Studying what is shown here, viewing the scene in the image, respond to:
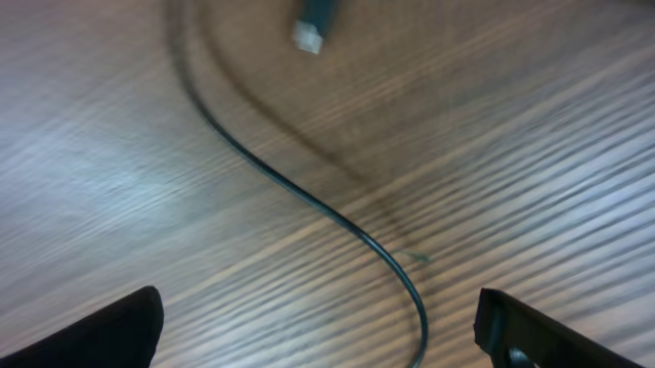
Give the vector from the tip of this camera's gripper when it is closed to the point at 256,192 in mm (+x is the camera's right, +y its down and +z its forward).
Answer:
(-31, -31, 57)

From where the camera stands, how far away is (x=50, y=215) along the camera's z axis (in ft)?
0.524

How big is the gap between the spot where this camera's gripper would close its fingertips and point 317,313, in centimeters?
7.8

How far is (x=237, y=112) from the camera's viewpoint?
14.3 cm

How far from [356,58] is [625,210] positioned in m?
0.135

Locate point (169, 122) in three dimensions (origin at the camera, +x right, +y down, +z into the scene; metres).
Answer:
(-0.068, -0.027, 0.145)

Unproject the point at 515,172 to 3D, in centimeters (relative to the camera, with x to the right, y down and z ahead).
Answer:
(8.3, -0.5, 14.3)

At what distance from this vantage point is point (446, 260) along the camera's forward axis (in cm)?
15.5

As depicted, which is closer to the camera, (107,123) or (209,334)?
(107,123)

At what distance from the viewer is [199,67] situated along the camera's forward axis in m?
0.139

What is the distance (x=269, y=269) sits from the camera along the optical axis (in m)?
0.161

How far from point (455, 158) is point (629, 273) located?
10.0cm

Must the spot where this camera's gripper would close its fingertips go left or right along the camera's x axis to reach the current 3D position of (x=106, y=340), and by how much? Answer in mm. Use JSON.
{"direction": "left", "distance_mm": 47}

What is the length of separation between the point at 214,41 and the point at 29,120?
93 millimetres

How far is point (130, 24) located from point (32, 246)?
122 mm

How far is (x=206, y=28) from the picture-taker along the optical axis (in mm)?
134

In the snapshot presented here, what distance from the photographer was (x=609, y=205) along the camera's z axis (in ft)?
0.475

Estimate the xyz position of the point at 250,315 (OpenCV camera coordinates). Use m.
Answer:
(-0.038, 0.067, 0.169)

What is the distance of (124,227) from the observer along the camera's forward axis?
0.523ft

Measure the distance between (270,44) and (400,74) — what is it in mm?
54

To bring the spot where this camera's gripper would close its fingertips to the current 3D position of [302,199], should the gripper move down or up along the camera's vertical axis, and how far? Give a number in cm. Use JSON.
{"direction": "up", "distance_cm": 2.7}

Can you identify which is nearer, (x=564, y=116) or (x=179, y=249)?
(x=564, y=116)

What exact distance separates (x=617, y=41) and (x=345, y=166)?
0.117 meters

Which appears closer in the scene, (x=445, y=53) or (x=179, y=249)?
(x=445, y=53)

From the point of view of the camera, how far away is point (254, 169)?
149mm
